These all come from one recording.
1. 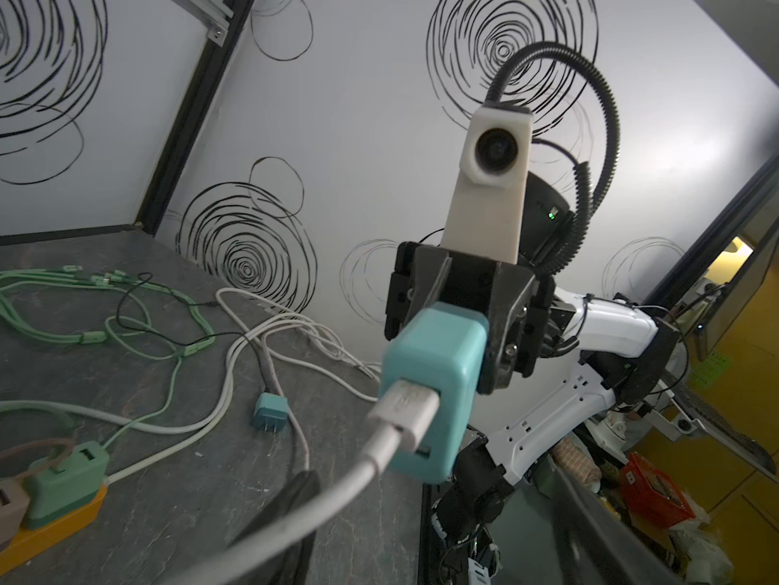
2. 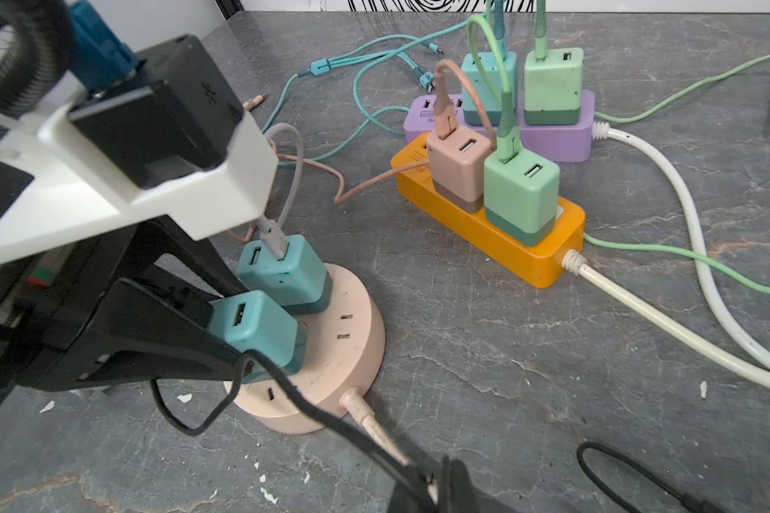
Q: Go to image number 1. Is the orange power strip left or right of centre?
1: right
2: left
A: 2
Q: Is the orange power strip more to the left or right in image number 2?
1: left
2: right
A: 2
